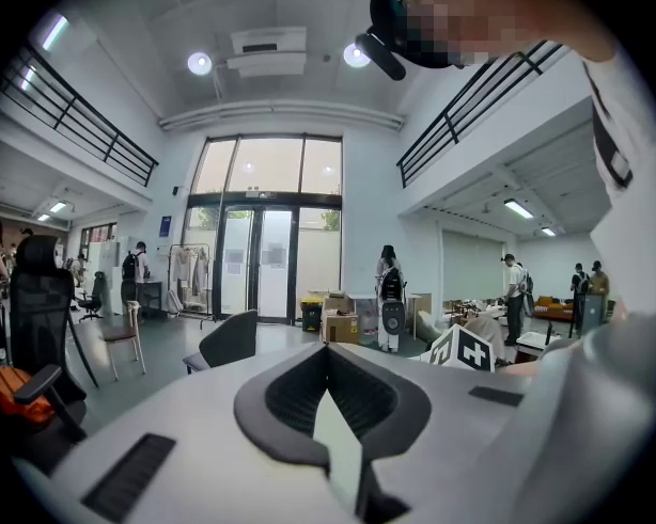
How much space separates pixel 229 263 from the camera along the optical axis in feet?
9.864

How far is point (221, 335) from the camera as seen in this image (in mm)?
732

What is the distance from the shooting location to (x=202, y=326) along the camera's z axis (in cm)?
240.4

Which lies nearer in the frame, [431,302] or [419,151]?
[419,151]

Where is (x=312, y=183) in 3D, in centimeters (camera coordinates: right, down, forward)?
(-33.9, -175.7, 337.4)

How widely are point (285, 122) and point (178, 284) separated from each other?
4361 mm

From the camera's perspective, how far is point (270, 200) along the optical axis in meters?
3.168

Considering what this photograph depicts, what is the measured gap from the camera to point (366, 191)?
10.624 ft

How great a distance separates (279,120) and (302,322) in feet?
14.713

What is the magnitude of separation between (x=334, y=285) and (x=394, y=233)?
1.673 m

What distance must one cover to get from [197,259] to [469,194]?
5.168 metres

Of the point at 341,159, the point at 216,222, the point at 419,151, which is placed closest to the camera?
the point at 419,151

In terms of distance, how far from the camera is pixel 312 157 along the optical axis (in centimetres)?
343.0

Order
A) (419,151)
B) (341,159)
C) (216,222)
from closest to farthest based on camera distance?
1. (419,151)
2. (216,222)
3. (341,159)

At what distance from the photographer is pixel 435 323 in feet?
10.277

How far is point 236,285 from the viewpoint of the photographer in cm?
300.3

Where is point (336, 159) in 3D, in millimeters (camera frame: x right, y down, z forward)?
(196, -2457, 3503)

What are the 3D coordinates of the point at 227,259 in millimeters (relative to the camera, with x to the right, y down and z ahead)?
(-2072, -50, 3003)

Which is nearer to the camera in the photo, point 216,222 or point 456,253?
point 216,222

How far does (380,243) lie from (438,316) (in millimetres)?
2204

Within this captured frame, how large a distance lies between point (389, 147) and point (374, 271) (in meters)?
3.064

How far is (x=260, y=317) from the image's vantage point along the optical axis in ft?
9.971
